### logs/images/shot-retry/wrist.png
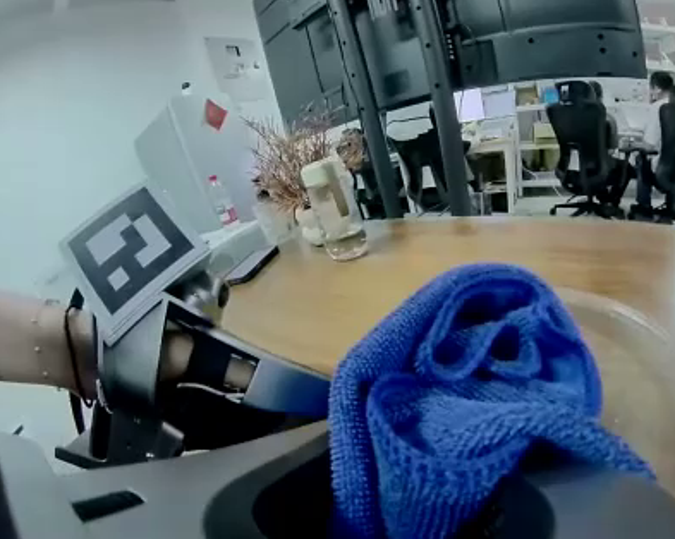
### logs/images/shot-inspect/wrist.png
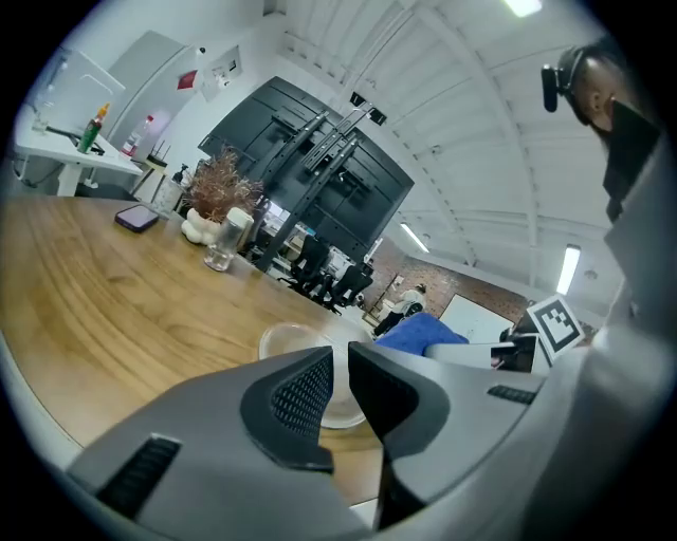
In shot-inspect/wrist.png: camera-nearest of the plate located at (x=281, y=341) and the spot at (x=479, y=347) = the spot at (x=479, y=347)
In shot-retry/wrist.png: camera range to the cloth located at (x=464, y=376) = 3 in
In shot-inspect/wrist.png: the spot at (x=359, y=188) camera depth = 34 in
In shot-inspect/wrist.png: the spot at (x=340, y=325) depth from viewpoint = 24 in
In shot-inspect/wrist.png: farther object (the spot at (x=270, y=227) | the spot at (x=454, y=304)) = the spot at (x=454, y=304)
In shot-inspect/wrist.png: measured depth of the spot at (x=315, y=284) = 108 in
